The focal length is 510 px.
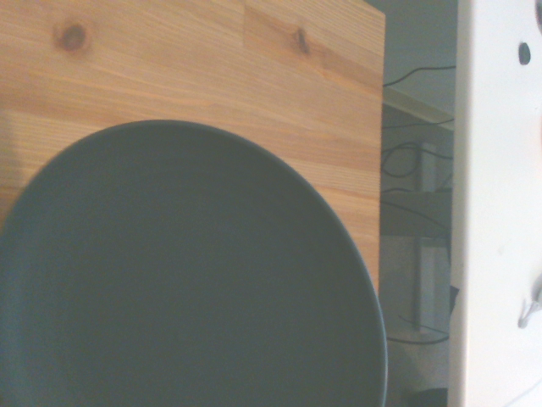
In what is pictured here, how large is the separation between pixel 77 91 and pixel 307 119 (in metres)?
0.196

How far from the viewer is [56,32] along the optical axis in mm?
283

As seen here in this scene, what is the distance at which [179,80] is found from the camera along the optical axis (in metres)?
0.339

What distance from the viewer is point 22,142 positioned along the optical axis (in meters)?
0.272

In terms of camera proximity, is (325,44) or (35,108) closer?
(35,108)

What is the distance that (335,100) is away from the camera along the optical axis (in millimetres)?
453

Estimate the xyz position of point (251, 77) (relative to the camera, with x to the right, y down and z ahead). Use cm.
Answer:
(-1.2, -9.9, 38.4)

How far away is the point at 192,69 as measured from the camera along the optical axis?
34.7 cm

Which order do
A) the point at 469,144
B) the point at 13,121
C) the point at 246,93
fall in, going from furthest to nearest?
the point at 469,144 > the point at 246,93 > the point at 13,121

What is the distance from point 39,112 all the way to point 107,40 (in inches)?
2.40

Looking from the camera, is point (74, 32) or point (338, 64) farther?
point (338, 64)

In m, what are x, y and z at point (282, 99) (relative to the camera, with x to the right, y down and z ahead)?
(0.011, -0.087, 0.407)

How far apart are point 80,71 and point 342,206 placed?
0.254 meters

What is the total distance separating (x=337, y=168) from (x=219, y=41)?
15.7 cm

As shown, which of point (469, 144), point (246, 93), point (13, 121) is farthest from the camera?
point (469, 144)

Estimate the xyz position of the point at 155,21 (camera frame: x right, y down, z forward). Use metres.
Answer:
(-0.072, -0.119, 0.326)

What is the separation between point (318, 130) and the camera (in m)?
0.439

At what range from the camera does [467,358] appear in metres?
0.579

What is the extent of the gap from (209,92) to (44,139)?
12.0 cm

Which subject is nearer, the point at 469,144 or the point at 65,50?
the point at 65,50

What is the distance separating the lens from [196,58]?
349mm

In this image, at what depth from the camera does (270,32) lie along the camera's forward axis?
0.397 meters

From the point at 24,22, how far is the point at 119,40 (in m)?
0.055
